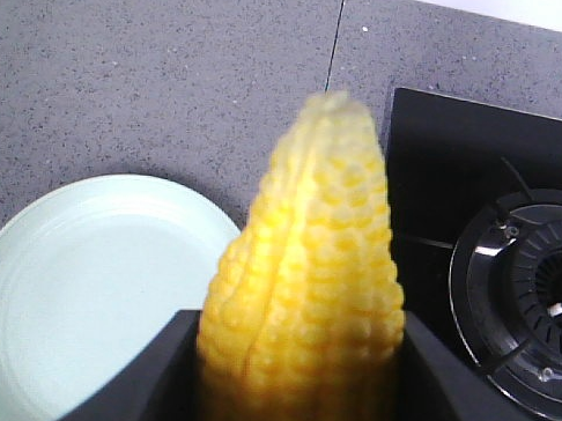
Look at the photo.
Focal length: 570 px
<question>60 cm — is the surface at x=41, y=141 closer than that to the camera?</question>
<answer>Yes.</answer>
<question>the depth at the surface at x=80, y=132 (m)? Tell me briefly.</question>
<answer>The surface at x=80, y=132 is at a depth of 0.457 m.</answer>
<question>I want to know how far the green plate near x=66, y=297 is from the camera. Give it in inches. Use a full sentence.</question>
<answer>From the viewpoint of this photo, the green plate near x=66, y=297 is 15.7 in away.</answer>
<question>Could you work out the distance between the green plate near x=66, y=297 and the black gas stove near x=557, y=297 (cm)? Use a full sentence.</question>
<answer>The green plate near x=66, y=297 and the black gas stove near x=557, y=297 sit about 34.6 cm from each other.</answer>
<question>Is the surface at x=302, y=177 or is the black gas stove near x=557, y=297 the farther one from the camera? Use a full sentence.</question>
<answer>Of the two, the surface at x=302, y=177 and the black gas stove near x=557, y=297, the farther is the black gas stove near x=557, y=297.</answer>
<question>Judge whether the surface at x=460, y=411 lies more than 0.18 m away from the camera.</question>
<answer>No.</answer>
